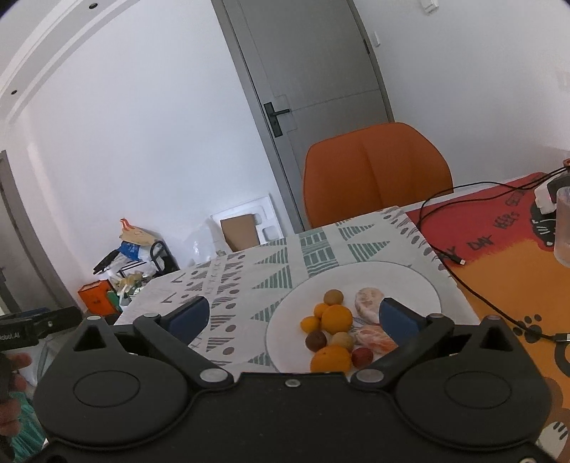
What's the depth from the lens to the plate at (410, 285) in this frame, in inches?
About 12 in
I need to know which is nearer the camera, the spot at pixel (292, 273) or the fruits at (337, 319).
The fruits at (337, 319)
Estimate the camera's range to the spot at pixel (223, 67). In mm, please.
About 1419 mm
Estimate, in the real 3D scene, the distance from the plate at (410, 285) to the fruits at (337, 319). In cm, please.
About 10 cm
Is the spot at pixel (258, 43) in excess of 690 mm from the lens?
Yes
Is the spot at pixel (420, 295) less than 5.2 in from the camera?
No
